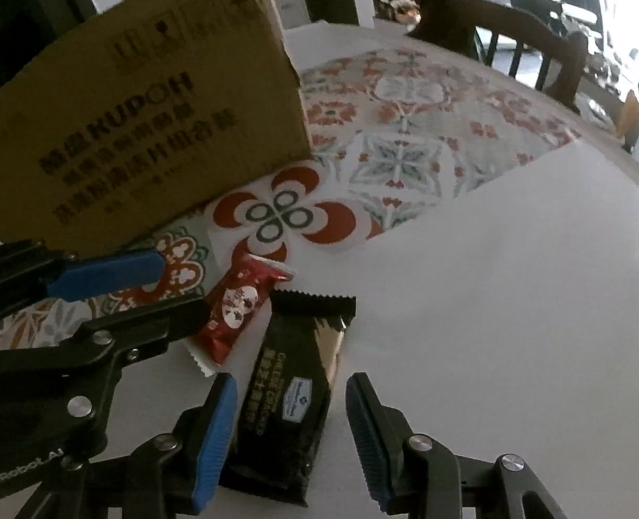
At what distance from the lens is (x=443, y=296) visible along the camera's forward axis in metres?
0.148

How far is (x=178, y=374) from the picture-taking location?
14.4cm

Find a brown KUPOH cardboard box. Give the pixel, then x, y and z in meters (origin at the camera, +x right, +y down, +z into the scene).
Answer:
[138, 126], at (-0.101, -0.080, 0.155)

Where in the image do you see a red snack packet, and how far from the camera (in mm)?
(238, 310), 144 mm

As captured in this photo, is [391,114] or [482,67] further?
[482,67]

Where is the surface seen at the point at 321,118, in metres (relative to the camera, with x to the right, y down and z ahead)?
(0.004, -0.125, 0.269)

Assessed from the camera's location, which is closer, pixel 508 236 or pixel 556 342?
pixel 556 342

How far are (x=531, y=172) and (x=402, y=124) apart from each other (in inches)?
4.32

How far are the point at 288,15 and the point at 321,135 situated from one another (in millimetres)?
3438

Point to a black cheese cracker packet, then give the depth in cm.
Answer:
(291, 394), 12.1 cm

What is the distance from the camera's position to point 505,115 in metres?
0.243

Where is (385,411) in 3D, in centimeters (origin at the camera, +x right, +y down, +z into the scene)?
(2.1, 4.5, 8.9)

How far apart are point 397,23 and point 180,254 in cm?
236.7

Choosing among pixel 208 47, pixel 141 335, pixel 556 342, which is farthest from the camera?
pixel 208 47

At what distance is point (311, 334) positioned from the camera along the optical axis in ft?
0.446

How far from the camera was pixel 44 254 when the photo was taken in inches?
4.23

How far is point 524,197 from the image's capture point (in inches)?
7.08

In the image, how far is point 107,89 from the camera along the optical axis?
0.429 feet

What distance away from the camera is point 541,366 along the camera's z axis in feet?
0.386

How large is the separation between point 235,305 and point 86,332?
0.071 m
